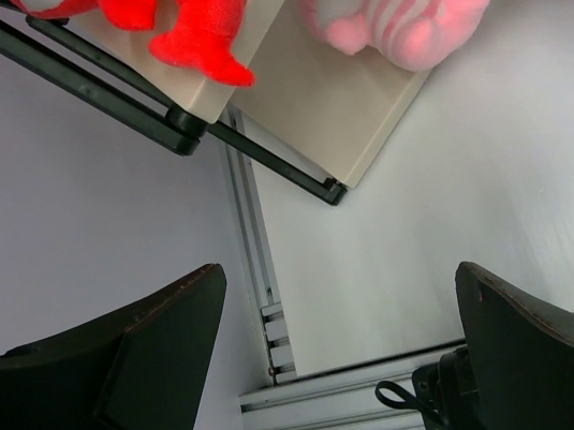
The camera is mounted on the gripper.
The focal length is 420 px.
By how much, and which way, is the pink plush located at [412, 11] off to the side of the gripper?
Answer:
5.8 cm to the right
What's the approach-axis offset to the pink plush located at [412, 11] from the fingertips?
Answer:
Approx. 26.3 cm
